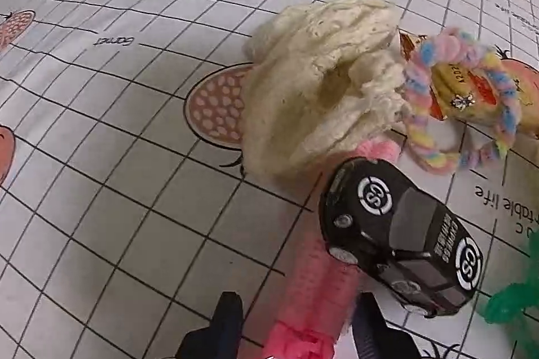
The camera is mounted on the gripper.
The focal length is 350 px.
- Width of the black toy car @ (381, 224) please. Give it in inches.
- 1.3 in
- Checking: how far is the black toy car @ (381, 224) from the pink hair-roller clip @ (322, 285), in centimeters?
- 3.0 cm
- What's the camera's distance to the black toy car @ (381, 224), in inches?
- 4.0 in
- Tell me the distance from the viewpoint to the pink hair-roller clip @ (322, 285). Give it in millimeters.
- 114 mm
